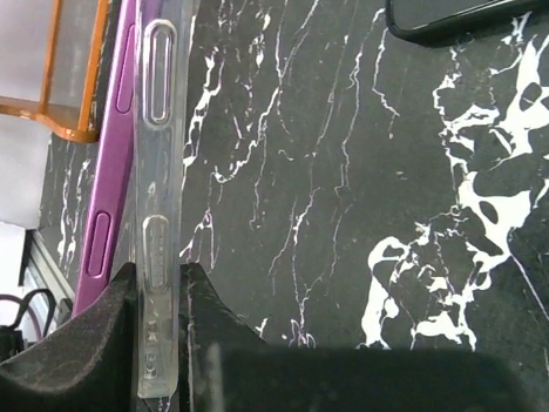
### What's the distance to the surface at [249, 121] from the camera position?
Approximately 32.1 cm.

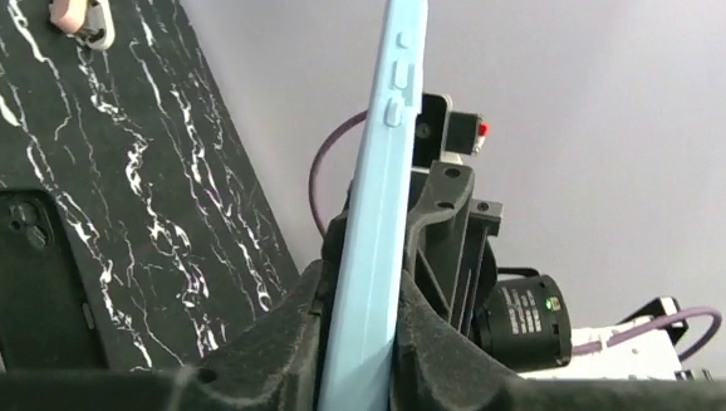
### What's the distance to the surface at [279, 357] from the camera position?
Approximately 8.5 cm.

